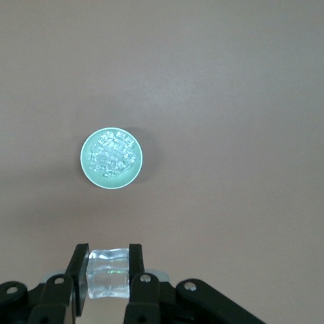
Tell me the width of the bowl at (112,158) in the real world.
About 13.7 centimetres
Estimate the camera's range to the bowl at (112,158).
About 59.1 centimetres
